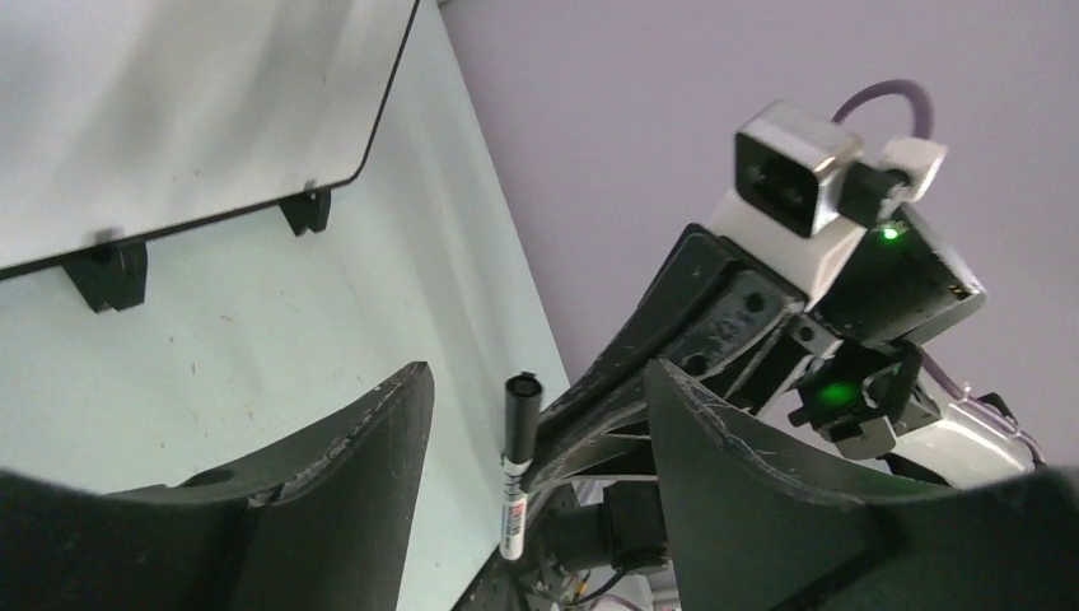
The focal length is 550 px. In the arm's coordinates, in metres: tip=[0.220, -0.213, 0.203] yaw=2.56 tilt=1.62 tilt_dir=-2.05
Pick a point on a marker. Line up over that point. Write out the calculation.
Marker: at (522, 385)
Going straight down, the gripper lands at: (74, 526)
Offset right in the picture ~ 0.019 m
Offset up in the picture ~ 0.016 m
Picture right, in the arm's axes = (cos(yaw), sin(yaw)) = (cos(2.56), sin(2.56)) = (-0.836, 0.549)
Picture up, in the arm's axes = (-sin(yaw), cos(yaw)) = (-0.549, -0.836)
Move = offset right * picture right + offset up * picture up = 0.019 * (-0.836, 0.549) + 0.016 * (-0.549, -0.836) = (-0.025, -0.003) m
New position = tip + move = (0.220, -0.213) + (-0.025, -0.003) = (0.195, -0.216) m
Distance to move = sqrt((-0.025)**2 + (-0.003)**2) = 0.025 m
Already lined up (within 0.02 m)? 0.025 >= 0.02, so no
